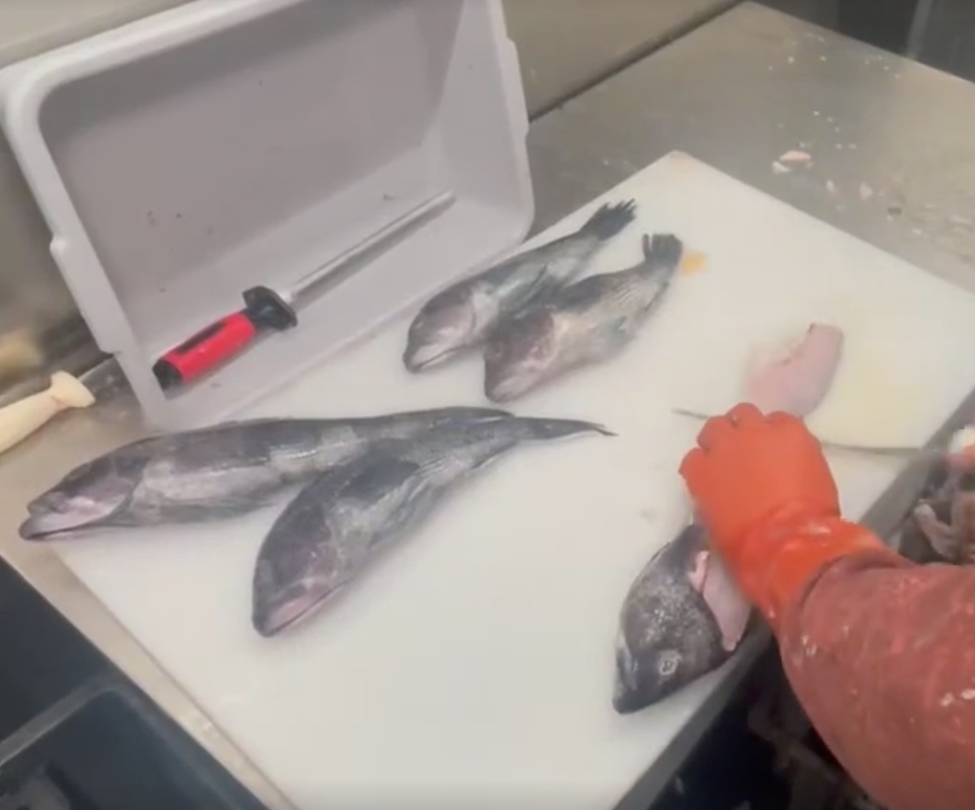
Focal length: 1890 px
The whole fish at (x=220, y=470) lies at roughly 1.6 m from the camera.
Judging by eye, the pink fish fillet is 1.7 m from the camera.
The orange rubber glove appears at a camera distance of 1.5 m.
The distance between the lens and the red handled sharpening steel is 1.8 m.
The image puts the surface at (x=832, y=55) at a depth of 2.2 m.
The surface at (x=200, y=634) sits 1.5 m from the camera.
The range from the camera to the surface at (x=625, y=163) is 2.0 m.
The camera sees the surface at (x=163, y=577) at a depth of 1.5 m.
